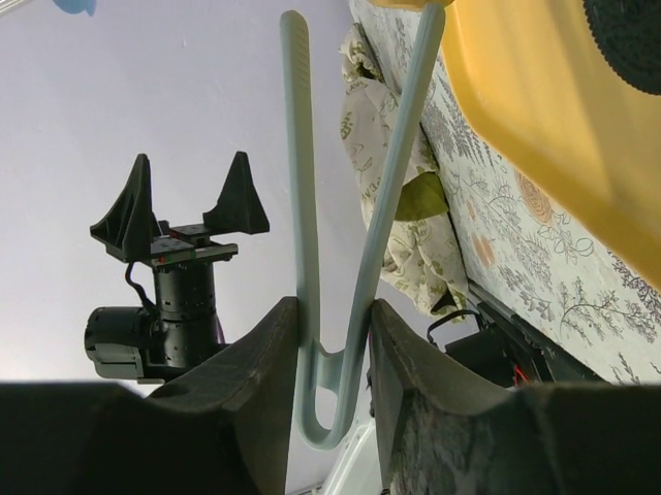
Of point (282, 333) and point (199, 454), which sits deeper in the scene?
That's point (282, 333).
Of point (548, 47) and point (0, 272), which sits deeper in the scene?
That's point (0, 272).
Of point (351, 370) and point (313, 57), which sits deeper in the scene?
That's point (313, 57).
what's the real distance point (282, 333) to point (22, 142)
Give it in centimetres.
Roughly 90 centimetres in a straight line.
